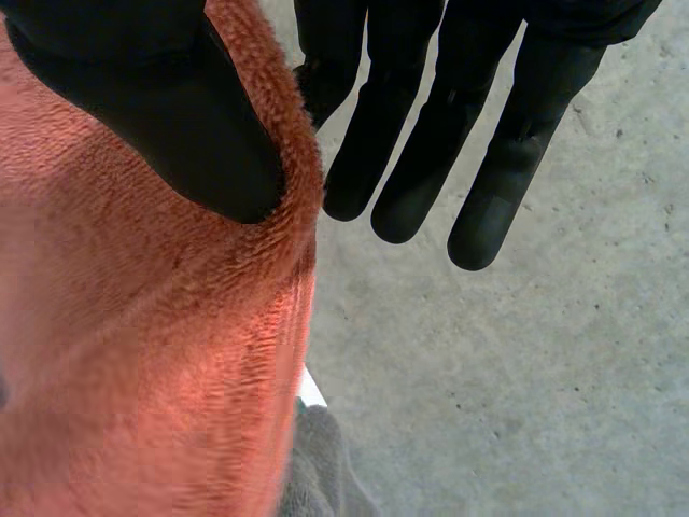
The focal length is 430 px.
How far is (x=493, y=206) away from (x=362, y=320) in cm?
60.4

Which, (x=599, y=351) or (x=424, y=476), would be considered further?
(x=424, y=476)

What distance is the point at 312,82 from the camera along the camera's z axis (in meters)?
0.130

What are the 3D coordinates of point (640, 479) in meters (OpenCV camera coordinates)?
(0.457, 0.344, 0.642)

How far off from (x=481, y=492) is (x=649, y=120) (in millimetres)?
627

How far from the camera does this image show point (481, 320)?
2.184ft

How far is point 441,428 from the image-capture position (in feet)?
2.332

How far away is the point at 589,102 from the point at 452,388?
47.2cm

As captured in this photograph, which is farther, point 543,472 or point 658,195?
point 543,472

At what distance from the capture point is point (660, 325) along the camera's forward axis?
60.1 cm

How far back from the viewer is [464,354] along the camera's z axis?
0.681 m

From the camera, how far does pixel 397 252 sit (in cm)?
67.6

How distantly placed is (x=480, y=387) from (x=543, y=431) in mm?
117

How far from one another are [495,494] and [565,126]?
1.958 ft

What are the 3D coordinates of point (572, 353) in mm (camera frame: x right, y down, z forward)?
(351, 150, 639)

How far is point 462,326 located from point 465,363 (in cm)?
6.2

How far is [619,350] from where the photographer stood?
24.41 inches

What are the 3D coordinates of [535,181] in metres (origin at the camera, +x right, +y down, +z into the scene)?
(0.283, -0.107, 0.614)

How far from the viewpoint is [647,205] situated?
58.3 cm

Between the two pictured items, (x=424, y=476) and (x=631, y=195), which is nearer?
(x=631, y=195)

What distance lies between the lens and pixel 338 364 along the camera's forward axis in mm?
735
